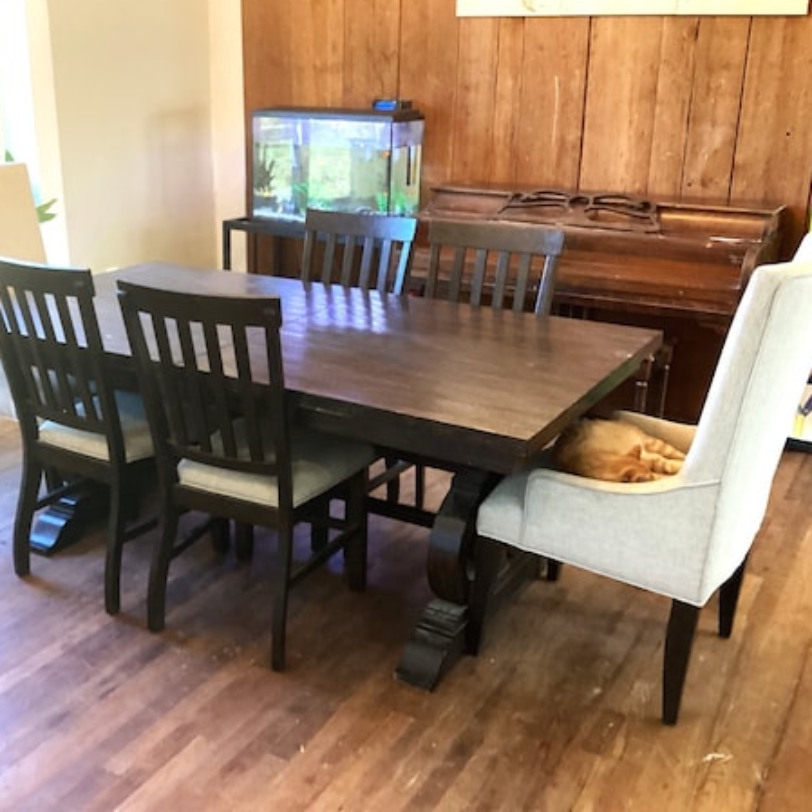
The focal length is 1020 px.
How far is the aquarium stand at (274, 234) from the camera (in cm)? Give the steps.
Edge pixels: (221, 237), (303, 237)
Physical span ≈ 36.8 cm
Span in the image = 303 − 221 = 82 px
Distance from the camera = focal length × physical span / span in the image = 1020 × 36.8 / 82 = 457.8 cm
